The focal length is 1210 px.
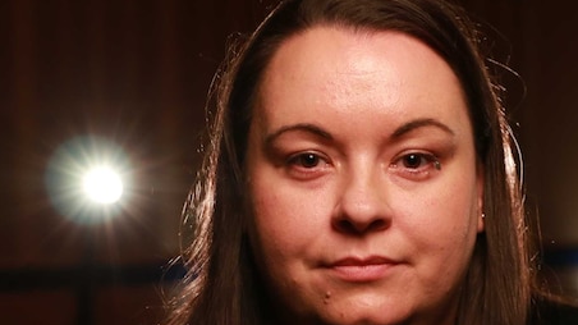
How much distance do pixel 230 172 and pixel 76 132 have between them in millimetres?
3662

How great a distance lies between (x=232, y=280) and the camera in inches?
59.2

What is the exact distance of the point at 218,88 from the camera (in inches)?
63.4

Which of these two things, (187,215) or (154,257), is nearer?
(187,215)

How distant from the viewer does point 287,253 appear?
133cm

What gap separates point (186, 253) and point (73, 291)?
347 cm

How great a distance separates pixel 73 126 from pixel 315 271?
3.87 meters

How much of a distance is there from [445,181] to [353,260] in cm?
15

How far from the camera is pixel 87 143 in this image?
5080 mm

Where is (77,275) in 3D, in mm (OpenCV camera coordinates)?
(-876, 470, 5057)

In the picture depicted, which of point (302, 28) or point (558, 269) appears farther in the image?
point (558, 269)

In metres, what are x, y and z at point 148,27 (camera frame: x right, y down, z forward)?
(-0.59, -0.57, 5.23)

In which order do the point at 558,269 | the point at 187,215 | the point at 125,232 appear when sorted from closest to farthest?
the point at 187,215 < the point at 125,232 < the point at 558,269

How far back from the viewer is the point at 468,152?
4.57ft

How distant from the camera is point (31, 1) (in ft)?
16.4

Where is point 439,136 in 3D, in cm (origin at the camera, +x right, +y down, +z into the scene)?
(17, -3, 135)

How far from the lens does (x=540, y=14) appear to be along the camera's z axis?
6.21 metres

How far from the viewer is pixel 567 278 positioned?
6.20m

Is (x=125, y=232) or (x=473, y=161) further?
(x=125, y=232)

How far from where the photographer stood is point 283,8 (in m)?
1.44

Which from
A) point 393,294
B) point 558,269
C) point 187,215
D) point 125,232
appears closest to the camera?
point 393,294

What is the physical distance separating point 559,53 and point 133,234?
8.18 feet

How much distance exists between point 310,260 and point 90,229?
11.7 ft
